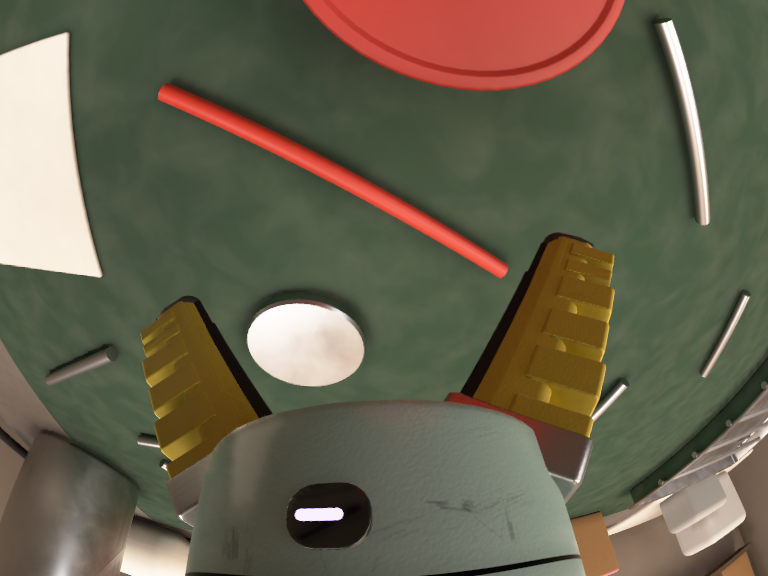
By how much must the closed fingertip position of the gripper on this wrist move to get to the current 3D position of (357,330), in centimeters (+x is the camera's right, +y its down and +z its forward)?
(-1.6, 2.8, 15.4)

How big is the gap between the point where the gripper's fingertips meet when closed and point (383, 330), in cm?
17.7

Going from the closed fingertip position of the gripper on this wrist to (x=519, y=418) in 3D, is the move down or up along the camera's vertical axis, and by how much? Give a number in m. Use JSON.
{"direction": "down", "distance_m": 0.018}

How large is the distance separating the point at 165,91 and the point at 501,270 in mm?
251

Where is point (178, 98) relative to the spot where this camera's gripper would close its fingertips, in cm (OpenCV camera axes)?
(-11.4, -11.4, 4.5)

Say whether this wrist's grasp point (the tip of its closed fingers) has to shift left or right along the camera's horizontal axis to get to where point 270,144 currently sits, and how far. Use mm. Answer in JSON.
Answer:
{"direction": "left", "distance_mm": 60}

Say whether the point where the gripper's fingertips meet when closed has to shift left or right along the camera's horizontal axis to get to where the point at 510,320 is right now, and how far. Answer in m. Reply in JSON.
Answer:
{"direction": "right", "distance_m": 0.034}

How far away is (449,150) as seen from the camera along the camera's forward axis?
207 millimetres

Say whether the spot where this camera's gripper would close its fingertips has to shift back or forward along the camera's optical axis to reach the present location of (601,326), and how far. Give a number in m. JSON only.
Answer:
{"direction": "back", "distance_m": 0.050}

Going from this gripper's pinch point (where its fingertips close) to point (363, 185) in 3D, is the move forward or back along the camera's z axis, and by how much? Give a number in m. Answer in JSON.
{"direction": "forward", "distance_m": 0.089}

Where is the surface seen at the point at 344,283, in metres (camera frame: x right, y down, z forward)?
(-0.029, -0.003, 0.262)

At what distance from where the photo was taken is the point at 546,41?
94 mm

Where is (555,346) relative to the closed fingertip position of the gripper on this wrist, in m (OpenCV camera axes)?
(0.040, 0.008, -0.050)

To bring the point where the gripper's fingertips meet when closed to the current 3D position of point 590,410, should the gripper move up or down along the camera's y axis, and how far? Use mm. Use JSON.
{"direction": "down", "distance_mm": 19}

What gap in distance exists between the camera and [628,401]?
40.8cm

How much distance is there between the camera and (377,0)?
0.087 metres

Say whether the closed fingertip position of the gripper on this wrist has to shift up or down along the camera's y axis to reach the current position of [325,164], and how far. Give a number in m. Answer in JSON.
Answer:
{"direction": "up", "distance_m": 0.076}

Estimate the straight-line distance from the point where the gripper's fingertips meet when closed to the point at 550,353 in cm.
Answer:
6.5
